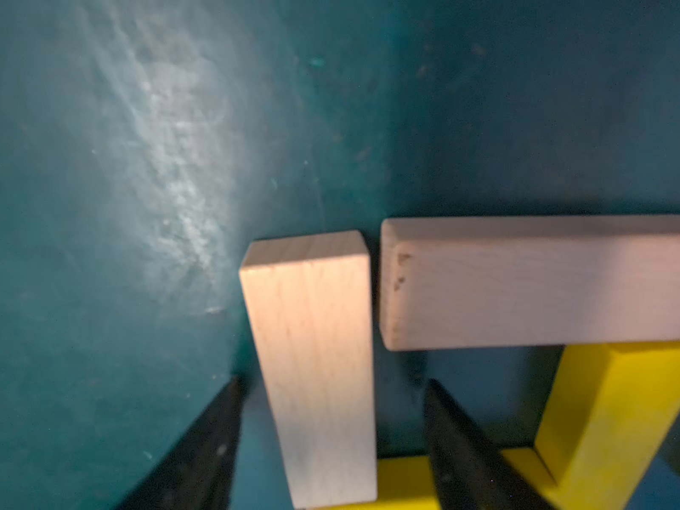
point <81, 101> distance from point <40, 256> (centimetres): 4.1
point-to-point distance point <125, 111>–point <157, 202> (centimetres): 2.0
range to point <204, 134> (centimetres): 6.5
